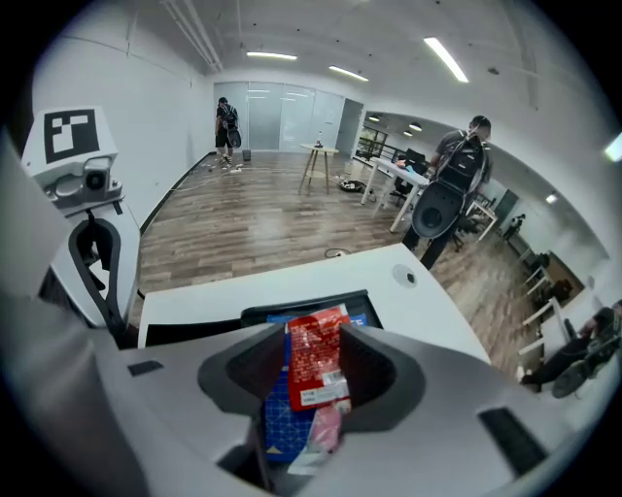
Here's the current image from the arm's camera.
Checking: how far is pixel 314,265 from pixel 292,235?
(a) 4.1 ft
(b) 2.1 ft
a
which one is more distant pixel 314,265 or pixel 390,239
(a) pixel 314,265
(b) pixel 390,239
b
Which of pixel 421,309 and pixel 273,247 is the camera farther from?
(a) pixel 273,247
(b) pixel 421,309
a
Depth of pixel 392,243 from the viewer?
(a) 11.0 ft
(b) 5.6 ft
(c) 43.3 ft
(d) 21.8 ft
b
